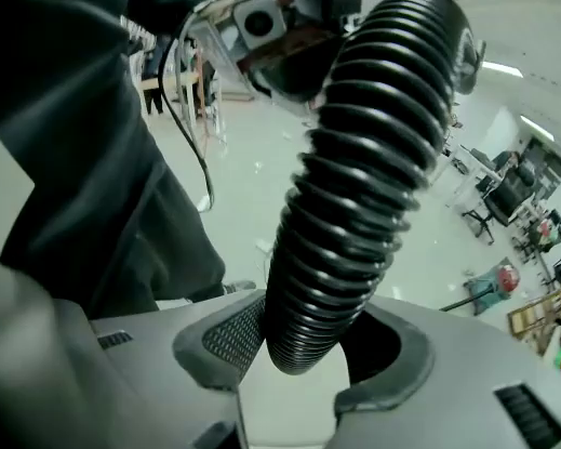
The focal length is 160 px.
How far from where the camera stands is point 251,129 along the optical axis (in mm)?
2162

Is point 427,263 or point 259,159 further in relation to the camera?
point 259,159

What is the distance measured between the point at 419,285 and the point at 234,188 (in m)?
1.689

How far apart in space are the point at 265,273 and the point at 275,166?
111.9cm

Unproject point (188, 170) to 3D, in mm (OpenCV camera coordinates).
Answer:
(-907, -509, 1467)

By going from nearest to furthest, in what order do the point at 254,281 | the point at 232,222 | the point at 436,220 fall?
the point at 254,281
the point at 232,222
the point at 436,220

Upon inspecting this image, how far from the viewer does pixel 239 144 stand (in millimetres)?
1856

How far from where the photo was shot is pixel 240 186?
1391 millimetres

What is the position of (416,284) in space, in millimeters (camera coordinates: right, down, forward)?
(1008, 476, 964)

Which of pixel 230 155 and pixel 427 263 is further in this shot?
pixel 230 155

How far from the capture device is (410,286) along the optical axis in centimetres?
95.5

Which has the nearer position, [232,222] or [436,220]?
[232,222]

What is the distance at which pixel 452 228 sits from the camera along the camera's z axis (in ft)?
4.463

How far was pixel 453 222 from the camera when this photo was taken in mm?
1435

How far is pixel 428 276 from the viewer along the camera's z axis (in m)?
1.001

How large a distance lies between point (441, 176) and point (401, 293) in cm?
292.5

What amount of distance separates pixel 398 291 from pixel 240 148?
6.758ft

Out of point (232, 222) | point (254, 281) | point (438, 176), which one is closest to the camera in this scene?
point (254, 281)

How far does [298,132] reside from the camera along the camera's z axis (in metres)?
2.279

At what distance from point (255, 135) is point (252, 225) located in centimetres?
150.7

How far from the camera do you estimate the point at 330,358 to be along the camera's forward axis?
695mm

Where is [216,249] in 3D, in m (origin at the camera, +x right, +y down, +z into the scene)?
(-0.403, 0.159, 1.018)

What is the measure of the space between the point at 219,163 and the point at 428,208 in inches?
97.08
